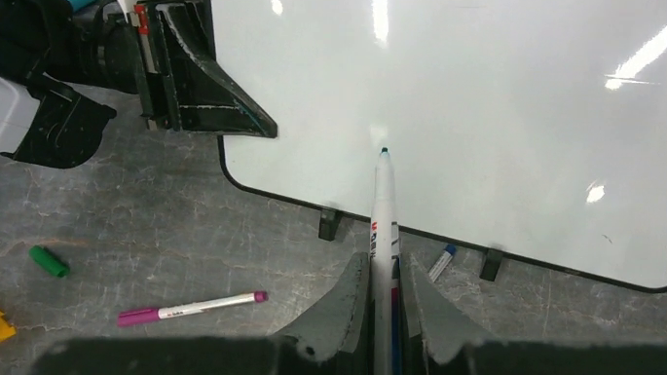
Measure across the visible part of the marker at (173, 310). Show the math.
Real size ≈ 14.2 cm
Edge pixels: (118, 320), (267, 294)
Size in pixels = √((267 − 118)² + (320 − 294)²) = 151 px
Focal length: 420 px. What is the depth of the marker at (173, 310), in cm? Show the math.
Distance from the camera = focal length × real size / size in pixels = 420 × 14.2 / 151 = 39.5 cm
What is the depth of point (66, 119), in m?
0.340
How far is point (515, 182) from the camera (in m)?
0.333
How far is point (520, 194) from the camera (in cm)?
33.7
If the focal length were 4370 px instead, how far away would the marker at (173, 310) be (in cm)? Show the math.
Distance from the camera = focal length × real size / size in pixels = 4370 × 14.2 / 151 = 411.0 cm
